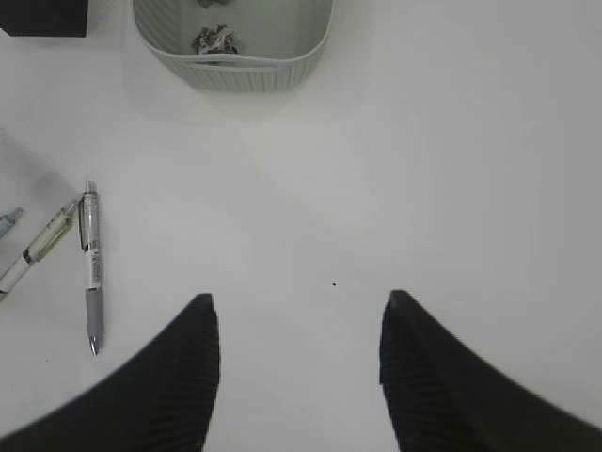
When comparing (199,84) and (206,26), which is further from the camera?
(206,26)

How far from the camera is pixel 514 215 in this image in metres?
0.421

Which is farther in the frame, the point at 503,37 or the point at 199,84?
the point at 503,37

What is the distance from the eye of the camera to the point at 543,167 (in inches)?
16.79

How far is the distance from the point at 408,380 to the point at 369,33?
0.402 m

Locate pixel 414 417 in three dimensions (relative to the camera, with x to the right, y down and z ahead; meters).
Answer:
(0.022, 0.041, 0.092)

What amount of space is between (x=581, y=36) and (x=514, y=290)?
0.250 m

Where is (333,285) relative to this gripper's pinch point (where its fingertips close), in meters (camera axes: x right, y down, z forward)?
(0.028, 0.044, 0.291)

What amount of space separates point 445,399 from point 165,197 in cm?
37.9

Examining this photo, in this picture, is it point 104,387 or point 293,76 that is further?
point 293,76

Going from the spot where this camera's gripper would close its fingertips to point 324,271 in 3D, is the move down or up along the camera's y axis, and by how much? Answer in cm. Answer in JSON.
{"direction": "down", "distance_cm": 3.1}

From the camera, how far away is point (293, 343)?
0.405 metres

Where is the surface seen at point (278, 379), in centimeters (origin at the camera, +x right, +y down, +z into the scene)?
(-2.1, 14.9, 40.2)

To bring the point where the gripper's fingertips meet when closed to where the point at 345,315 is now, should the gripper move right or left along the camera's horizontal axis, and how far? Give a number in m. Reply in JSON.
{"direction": "right", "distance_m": 0.039}

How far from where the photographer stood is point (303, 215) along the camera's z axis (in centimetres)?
41.9

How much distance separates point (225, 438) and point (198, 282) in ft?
0.439

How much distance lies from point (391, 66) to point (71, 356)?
1.271 feet

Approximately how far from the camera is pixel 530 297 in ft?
1.352

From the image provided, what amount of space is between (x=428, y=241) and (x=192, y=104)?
25.1cm

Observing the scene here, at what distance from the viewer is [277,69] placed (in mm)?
353

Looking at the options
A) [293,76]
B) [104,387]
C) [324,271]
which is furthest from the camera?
[324,271]

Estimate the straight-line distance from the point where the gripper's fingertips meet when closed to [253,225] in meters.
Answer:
0.300

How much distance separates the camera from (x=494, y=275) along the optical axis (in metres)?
0.414

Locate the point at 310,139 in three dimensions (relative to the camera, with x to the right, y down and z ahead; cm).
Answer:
(0.7, -6.3, 42.8)

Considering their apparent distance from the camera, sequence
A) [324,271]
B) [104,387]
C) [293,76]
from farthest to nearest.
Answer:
1. [324,271]
2. [293,76]
3. [104,387]

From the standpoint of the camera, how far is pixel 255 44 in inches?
17.29

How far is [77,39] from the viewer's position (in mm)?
439
